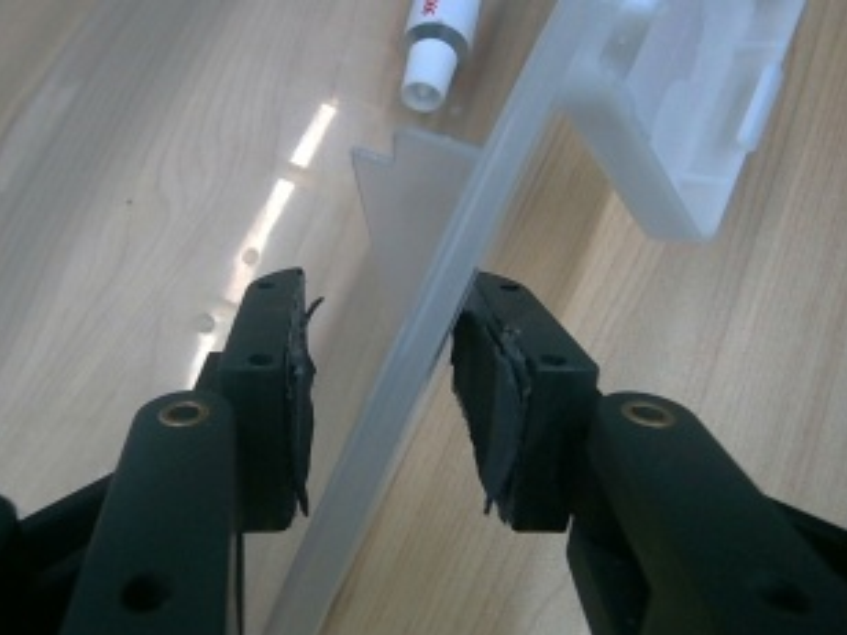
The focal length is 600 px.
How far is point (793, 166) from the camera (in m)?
0.172
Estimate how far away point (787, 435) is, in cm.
15.1
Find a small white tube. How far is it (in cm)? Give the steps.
Location: (424, 83)
Opposite edges: (409, 54), (464, 57)
Span in pixels = √((464 - 409)² + (57 - 54)²) = 55 px
Physical span ≈ 1.7 cm
Distance from the camera = focal length × physical span / span in pixels = 600 × 1.7 / 55 = 18.5 cm
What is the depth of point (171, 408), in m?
0.077
